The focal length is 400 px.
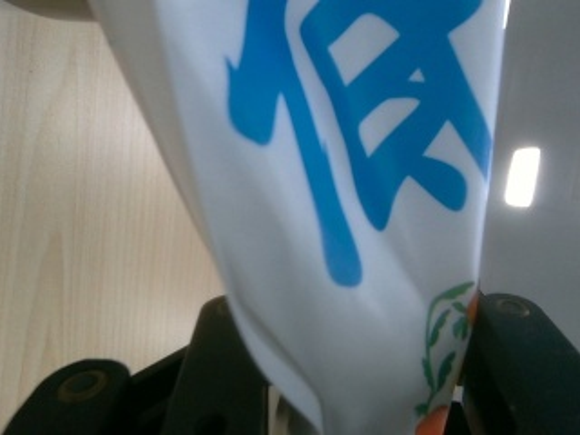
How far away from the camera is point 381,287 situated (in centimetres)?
6.4

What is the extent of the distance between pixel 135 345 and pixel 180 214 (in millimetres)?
103

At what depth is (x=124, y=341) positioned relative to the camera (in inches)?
10.16

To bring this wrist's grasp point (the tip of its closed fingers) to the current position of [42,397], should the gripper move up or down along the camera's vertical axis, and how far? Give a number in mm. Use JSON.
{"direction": "down", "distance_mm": 20}

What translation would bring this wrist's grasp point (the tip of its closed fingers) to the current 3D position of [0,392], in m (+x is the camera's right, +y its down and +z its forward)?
(-0.135, 0.066, 0.058)

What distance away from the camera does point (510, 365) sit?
0.060 meters

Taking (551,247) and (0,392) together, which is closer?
(0,392)

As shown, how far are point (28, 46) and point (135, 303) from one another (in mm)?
163

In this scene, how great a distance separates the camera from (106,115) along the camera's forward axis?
216mm

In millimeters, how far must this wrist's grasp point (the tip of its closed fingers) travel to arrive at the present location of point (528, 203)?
1541

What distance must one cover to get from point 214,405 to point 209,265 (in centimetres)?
35.2

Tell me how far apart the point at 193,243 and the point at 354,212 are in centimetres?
30.7

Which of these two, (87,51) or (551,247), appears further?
(551,247)

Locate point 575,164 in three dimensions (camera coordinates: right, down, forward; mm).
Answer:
(1021, -191, 1345)

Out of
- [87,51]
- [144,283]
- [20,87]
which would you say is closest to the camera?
[20,87]

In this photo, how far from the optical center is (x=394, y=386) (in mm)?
66

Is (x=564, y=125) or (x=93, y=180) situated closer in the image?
(x=93, y=180)

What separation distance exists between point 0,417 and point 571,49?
1.701 metres

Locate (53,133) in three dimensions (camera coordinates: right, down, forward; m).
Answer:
(-0.105, -0.038, 0.181)

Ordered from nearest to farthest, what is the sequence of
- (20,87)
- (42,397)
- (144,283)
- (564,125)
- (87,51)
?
(42,397), (20,87), (87,51), (144,283), (564,125)

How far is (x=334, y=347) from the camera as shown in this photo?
0.064m

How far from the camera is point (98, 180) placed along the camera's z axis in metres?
0.216

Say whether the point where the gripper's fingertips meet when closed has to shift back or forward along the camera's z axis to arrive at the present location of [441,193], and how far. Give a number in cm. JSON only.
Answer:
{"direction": "back", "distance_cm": 4.9}

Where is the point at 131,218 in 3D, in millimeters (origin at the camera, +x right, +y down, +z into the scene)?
(-99, 1, 251)

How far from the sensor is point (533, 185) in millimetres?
1379

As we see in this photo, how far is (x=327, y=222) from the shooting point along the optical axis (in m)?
0.060

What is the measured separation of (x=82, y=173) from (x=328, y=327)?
183mm
